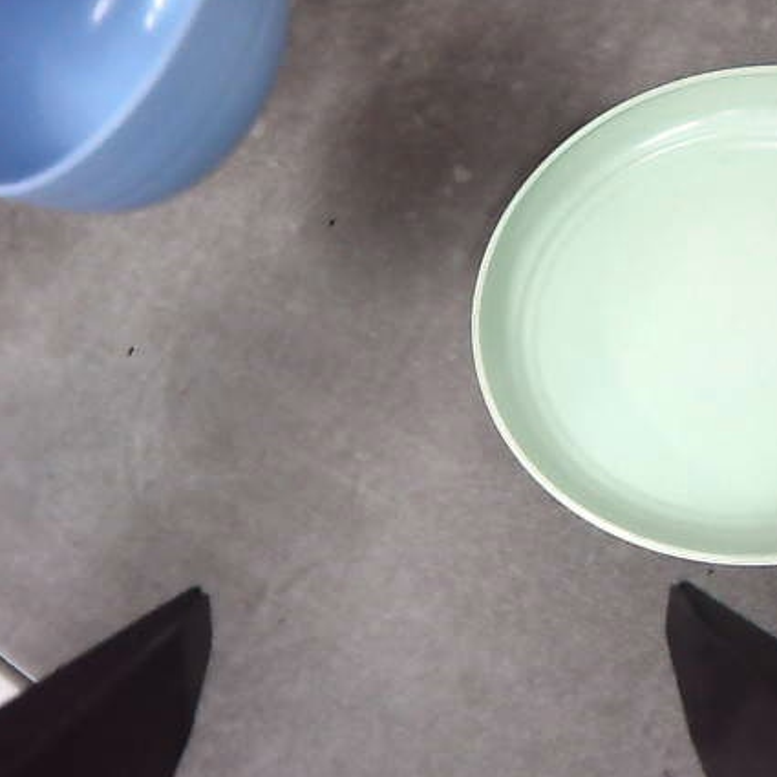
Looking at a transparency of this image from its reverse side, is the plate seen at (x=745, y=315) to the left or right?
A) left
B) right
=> A
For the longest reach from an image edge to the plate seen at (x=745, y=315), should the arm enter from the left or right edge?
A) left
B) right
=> A
